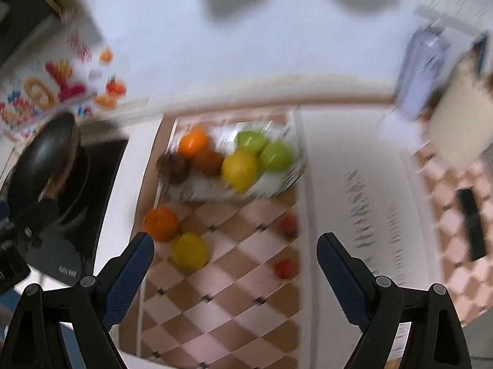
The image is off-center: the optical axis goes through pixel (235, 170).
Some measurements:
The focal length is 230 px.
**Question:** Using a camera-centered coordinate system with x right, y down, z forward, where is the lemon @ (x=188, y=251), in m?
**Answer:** [-0.069, 0.117, 0.316]

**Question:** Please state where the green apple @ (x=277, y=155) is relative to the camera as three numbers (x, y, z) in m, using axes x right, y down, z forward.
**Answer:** [0.069, -0.029, 0.363]

